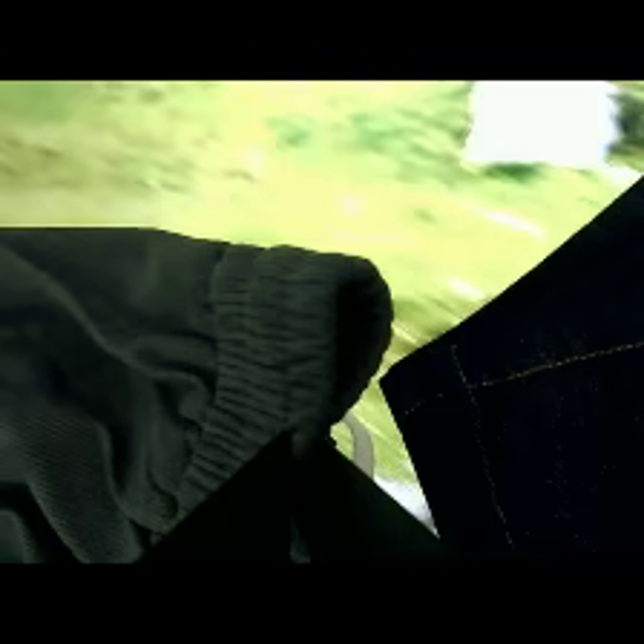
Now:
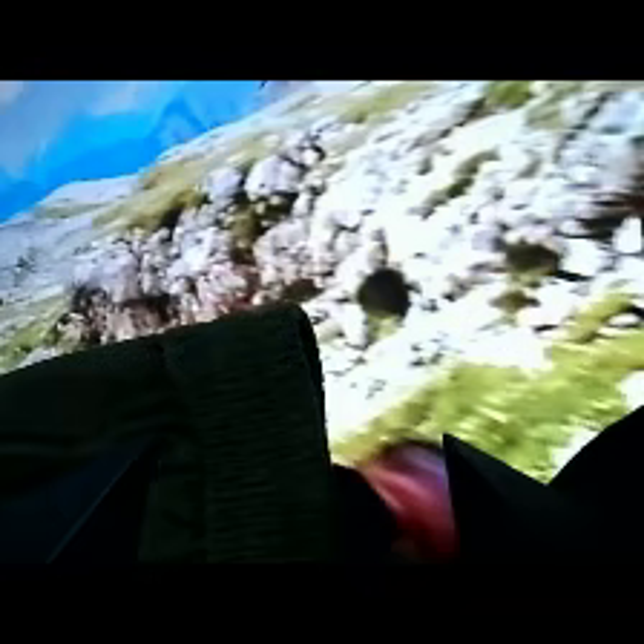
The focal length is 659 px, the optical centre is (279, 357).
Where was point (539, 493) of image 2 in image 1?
on the gripper
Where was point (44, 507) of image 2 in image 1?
on the gripper
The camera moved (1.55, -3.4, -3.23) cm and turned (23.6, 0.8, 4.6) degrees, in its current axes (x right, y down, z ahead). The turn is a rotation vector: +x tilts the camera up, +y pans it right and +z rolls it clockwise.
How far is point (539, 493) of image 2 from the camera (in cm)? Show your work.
In image 1: it moves with the camera, so can't triangulate
Depth ≈ 12.9 cm
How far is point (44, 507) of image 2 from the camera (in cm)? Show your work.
In image 1: it moves with the camera, so can't triangulate
Depth ≈ 11.9 cm
